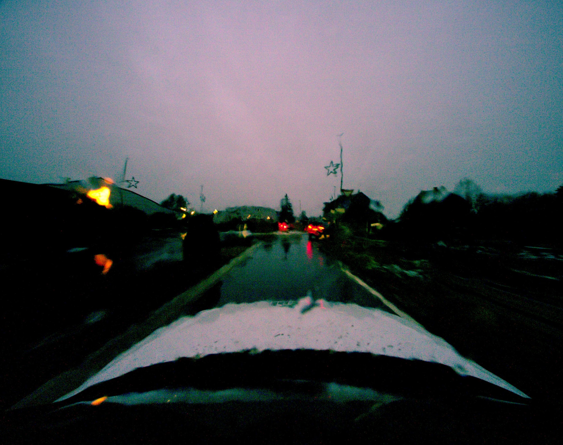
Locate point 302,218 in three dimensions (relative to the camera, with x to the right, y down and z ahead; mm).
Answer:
(5230, -959, 63951)

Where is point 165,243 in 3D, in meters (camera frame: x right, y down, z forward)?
(-20.94, 3.84, 36.72)

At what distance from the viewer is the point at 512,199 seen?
37.3 metres

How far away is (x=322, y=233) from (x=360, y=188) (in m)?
7.40

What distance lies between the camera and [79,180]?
30.3 m

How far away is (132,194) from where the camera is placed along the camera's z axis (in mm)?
36151

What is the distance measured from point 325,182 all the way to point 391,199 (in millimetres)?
18283

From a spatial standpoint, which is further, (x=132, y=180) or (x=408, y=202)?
(x=408, y=202)

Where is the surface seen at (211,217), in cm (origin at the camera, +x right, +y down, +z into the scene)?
(-262, -14, 745)

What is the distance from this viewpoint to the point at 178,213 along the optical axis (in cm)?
5035

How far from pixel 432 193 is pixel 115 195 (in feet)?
218

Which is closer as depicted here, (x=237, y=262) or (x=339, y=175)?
(x=237, y=262)

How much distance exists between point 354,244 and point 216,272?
8483mm

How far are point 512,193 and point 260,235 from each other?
46509mm

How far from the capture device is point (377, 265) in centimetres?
752

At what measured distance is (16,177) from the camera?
8747 mm

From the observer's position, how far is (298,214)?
6430 cm

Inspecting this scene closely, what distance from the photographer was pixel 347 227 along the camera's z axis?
1587 inches

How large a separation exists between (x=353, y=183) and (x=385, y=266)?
26.9 ft

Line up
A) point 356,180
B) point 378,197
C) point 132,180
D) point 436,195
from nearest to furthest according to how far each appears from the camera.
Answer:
1. point 356,180
2. point 132,180
3. point 378,197
4. point 436,195

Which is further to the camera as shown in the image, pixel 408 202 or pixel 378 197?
pixel 408 202

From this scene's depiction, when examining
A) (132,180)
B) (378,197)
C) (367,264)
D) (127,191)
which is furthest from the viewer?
(127,191)

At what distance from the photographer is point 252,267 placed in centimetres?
729
